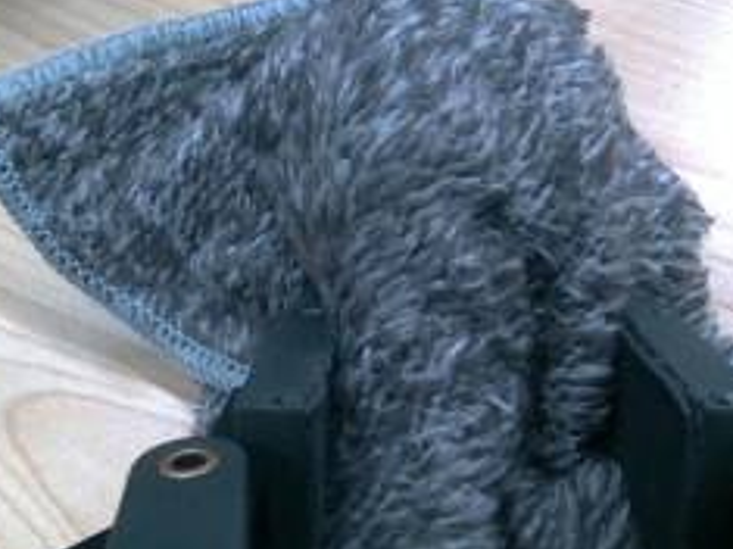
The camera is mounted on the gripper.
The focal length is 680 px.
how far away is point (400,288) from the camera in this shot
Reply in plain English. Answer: The depth of point (400,288) is 8.0 cm.
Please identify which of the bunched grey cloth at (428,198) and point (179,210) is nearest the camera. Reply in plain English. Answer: Of the bunched grey cloth at (428,198) and point (179,210), the shallower in depth is the bunched grey cloth at (428,198).
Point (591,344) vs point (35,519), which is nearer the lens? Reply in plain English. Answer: In the comparison between point (591,344) and point (35,519), the closer to the camera is point (591,344).
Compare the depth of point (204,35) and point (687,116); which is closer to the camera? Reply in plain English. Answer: Between point (204,35) and point (687,116), the one closer to the camera is point (204,35).
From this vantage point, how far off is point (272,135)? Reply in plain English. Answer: In this image, the depth of point (272,135) is roughly 10.2 cm.
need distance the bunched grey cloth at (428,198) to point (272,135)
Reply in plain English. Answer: In the real scene, the bunched grey cloth at (428,198) and point (272,135) are separated by 3.1 cm, point to point.
